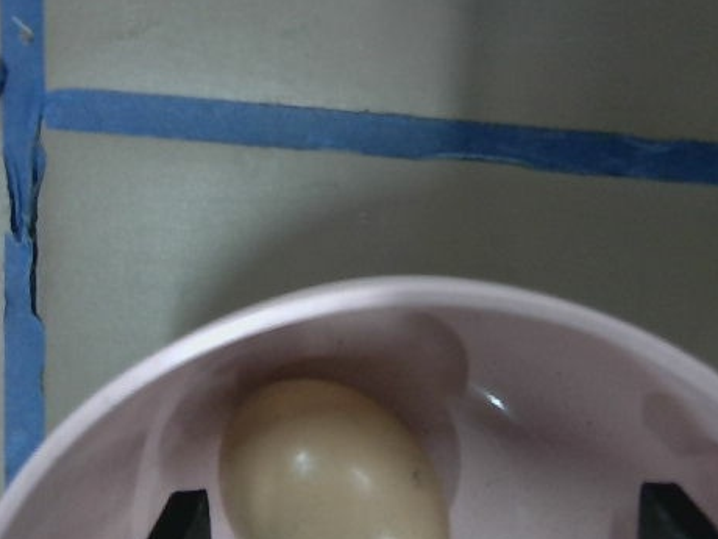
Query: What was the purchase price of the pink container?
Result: The photo cannot show its price.
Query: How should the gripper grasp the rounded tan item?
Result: Gently, with light, even pressure.
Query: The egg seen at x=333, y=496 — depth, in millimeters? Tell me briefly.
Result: Maybe 153 mm.
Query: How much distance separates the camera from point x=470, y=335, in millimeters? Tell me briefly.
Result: It's 166 mm away.
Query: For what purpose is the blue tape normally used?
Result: Such tape is normally used to mark out areas or mask surfaces.
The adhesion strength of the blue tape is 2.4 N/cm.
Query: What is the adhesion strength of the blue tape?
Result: The adhesion strength of the blue tape is 2.4 N/cm.
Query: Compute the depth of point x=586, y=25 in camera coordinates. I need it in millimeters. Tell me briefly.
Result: It's about 160 mm away.
